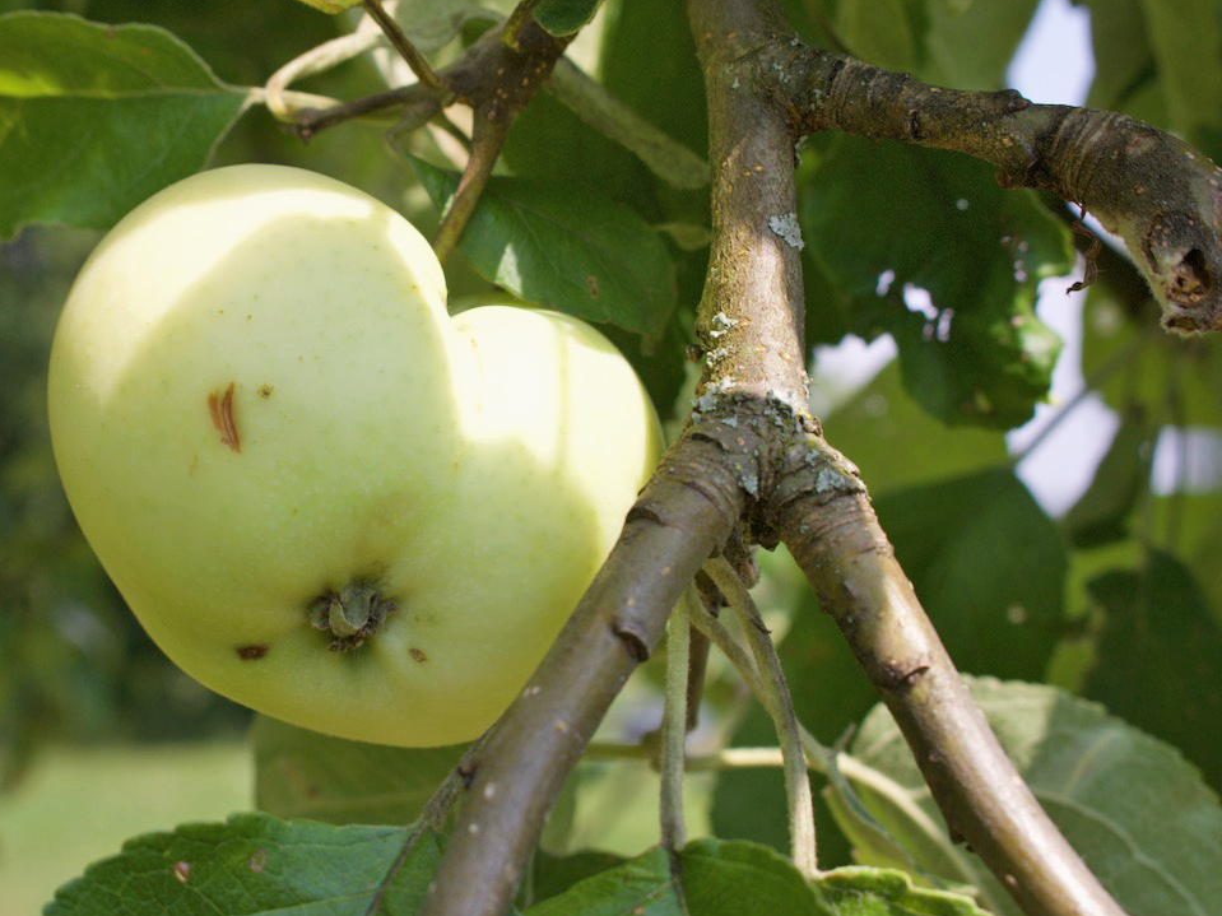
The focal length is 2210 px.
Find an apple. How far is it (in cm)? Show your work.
Position in the image: (334, 455)
Edge pixels: (89, 264), (558, 626)
Size in the image = sqrt((558 - 89)^2 + (626 - 264)^2) = 592 px
Real size ≈ 6.9 cm
Distance = focal length * real size / size in the image = 2210 * 6.9 / 592 = 25.8 cm
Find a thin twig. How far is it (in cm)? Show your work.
Position in the image: (774, 710)
Edge pixels: (732, 562), (816, 869)
Size in the image = sqrt((816 - 732)^2 + (869 - 562)^2) = 318 px
Real size ≈ 3.4 cm
Distance = focal length * real size / size in the image = 2210 * 3.4 / 318 = 23.6 cm
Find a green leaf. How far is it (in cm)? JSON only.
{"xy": [64, 120], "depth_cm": 30.6}
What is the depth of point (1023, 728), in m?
0.332
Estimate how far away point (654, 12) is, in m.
0.337
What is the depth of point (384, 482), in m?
0.251
